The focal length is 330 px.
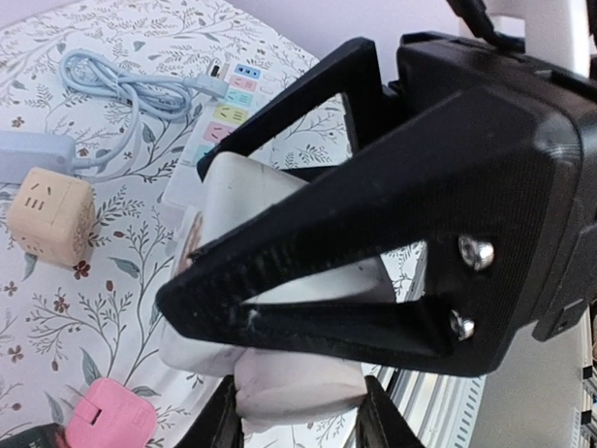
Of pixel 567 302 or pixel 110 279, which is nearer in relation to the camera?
pixel 567 302

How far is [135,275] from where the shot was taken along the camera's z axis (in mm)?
258

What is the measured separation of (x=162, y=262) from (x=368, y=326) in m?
0.246

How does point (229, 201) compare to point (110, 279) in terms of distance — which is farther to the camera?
point (110, 279)

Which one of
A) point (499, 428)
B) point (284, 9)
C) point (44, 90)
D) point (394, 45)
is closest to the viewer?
point (44, 90)

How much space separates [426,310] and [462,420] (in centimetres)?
36.5

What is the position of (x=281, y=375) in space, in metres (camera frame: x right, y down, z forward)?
(-0.004, 0.036, 0.072)

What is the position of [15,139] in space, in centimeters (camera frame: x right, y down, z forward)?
(-25.2, -7.5, 21.4)

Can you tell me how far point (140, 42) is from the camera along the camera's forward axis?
1.336ft

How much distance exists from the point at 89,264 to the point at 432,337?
27.3cm

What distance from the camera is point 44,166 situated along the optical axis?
0.230m

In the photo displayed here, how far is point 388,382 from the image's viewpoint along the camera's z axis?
0.310 metres

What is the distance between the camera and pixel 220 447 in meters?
0.062

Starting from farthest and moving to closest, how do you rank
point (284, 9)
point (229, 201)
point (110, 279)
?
point (284, 9), point (110, 279), point (229, 201)

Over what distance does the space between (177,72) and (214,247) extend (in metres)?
0.434

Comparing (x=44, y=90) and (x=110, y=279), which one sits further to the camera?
(x=44, y=90)

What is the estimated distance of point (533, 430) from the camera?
0.354 m

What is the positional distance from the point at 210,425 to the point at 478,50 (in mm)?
113

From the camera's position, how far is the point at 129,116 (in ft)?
1.099

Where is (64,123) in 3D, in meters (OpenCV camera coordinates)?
(-0.260, -0.111, 0.292)

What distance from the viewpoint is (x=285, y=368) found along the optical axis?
0.073 m

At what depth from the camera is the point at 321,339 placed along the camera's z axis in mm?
69

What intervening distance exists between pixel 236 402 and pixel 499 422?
44.6 cm
